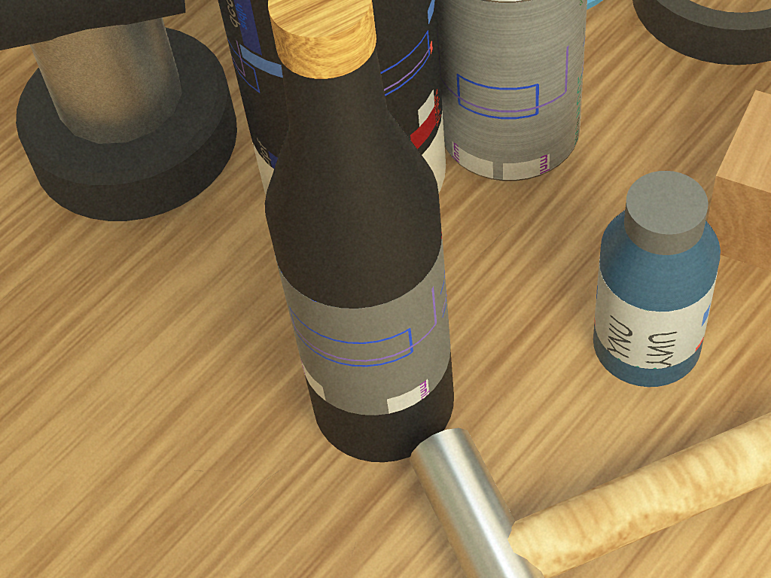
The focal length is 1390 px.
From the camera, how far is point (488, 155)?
0.634m

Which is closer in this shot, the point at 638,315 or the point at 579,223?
the point at 638,315

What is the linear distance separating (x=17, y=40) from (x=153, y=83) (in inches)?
2.80

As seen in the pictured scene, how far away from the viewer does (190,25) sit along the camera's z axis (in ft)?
2.385

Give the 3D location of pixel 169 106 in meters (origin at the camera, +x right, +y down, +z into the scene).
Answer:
(-0.100, -0.084, 0.640)

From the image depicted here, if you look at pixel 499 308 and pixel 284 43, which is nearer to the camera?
pixel 284 43

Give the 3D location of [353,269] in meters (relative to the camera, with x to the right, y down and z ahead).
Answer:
(-0.011, -0.006, 0.460)

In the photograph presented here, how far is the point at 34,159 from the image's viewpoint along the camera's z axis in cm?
64.1

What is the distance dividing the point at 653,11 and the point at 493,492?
0.907 ft

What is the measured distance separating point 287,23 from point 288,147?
59 mm

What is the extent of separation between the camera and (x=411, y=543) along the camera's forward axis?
1.813ft

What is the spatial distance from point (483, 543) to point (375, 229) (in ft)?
0.460

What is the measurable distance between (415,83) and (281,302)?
119mm

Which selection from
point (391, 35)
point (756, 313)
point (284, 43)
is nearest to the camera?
point (284, 43)

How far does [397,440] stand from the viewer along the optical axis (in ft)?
1.838

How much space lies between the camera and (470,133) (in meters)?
0.628

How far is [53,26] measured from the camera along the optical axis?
0.565 m

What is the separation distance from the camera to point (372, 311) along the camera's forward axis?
48.2 centimetres

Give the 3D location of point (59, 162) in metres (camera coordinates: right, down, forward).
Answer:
(-0.149, -0.057, 0.634)

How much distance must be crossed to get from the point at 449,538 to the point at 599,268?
4.78 inches

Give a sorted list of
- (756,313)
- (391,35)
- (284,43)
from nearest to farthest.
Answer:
(284,43), (391,35), (756,313)

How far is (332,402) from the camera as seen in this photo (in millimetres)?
543
